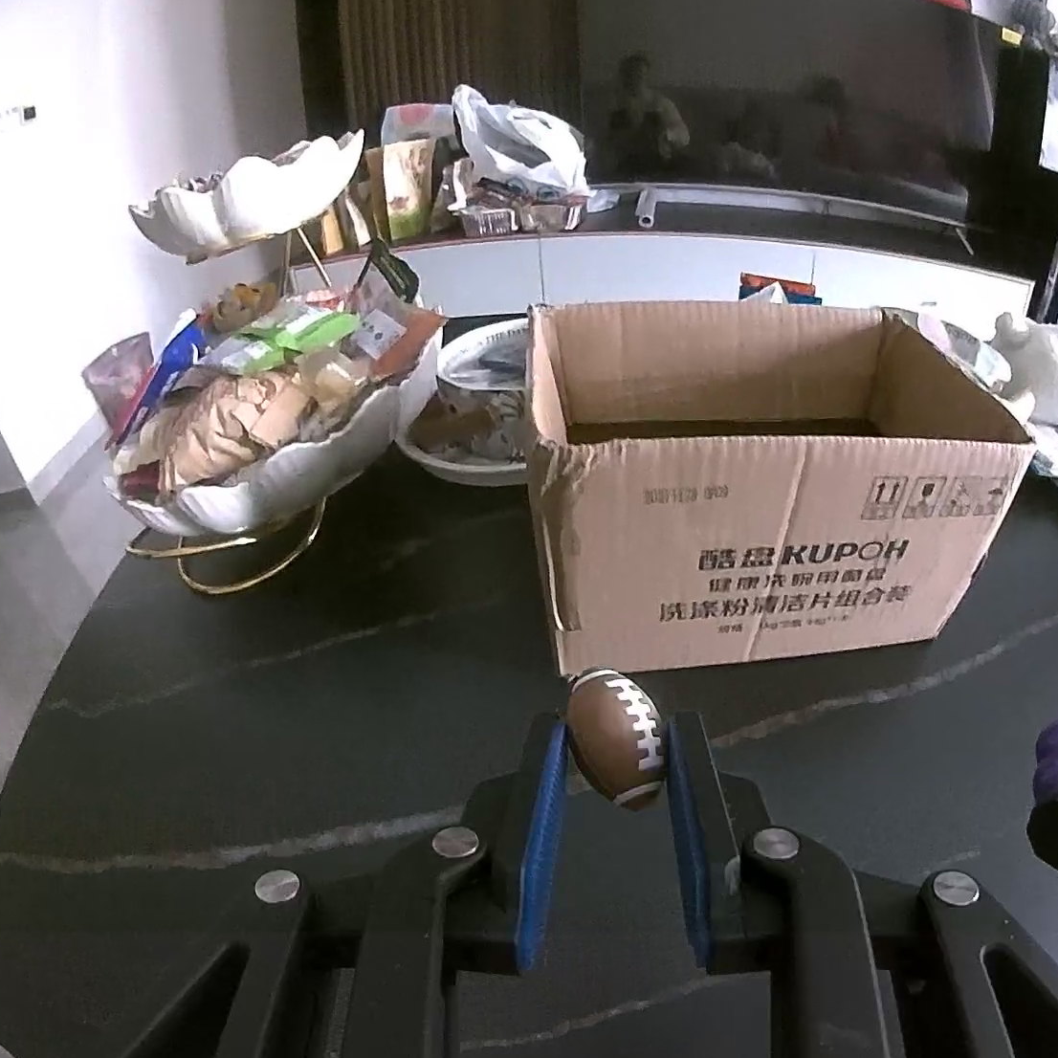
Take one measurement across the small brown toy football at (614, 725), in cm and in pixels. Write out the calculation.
Real span ≈ 2.9 cm
Edges: (606, 669), (626, 807)
Span in pixels = sqrt((626 - 606)^2 + (807 - 669)^2) = 139 px
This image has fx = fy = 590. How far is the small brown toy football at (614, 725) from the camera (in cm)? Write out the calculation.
Depth = focal length * real span / span in pixels = 590 * 2.9 / 139 = 12.3 cm
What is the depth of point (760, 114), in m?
1.160
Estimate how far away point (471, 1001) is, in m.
0.201
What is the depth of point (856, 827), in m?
0.255
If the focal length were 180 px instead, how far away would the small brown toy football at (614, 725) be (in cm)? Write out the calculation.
Depth = focal length * real span / span in pixels = 180 * 2.9 / 139 = 3.8 cm
